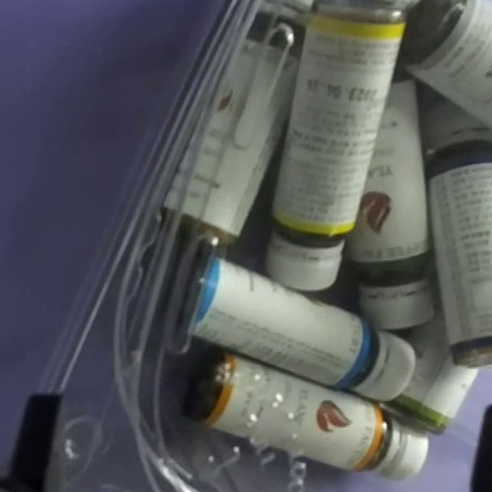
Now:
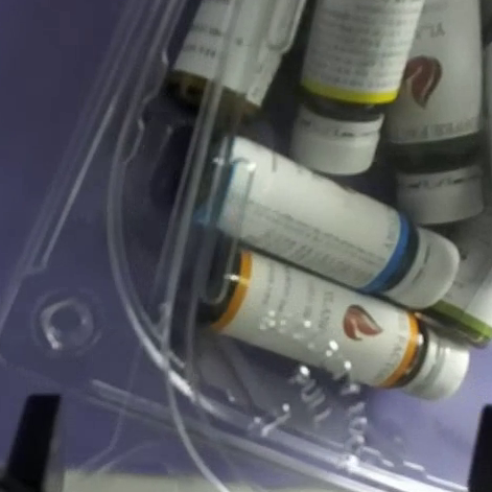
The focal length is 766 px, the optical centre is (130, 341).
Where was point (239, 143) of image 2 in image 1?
[221, 265]
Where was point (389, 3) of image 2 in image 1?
[343, 156]
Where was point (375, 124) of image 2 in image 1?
[337, 249]
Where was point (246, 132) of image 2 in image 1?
[226, 255]
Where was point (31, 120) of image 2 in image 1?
[42, 251]
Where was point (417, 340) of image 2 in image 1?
[382, 428]
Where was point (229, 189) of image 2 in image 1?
[213, 305]
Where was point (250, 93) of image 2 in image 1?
[228, 226]
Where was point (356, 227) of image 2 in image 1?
[325, 335]
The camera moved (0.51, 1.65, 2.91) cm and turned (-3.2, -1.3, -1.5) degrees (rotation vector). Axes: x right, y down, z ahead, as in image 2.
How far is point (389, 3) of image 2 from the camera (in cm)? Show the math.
Same point in image 1: (343, 156)
Lens distortion: small
Without the rotation = (343, 156) rotated by (3.2, 1.3, 1.5) degrees = (371, 115)
Shift in y = 115 - 3 = 112 px
Pixels from centre = 115 - 341 = -226 px
Depth = (focal length * move down - pixels from centre * move ahead) / shift = (766 * 1.65 - (-226) * 2.91) / 112 = (1263.9 - (-657.66)) / 112 = 1921.56 / 112 = 17.2 cm
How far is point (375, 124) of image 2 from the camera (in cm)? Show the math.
Same point in image 1: (337, 249)
Lens distortion: small
Without the rotation = (337, 249) rotated by (3.2, 1.3, 1.5) degrees = (360, 210)
Shift in y = 210 - 124 = 86 px
Pixels from centre = 210 - 341 = -131 px
Depth = (focal length * move down - pixels from centre * move ahead) / shift = (766 * 1.65 - (-131) * 2.91) / 86 = (1263.9 - (-381.21)) / 86 = 1645.11 / 86 = 19.1 cm
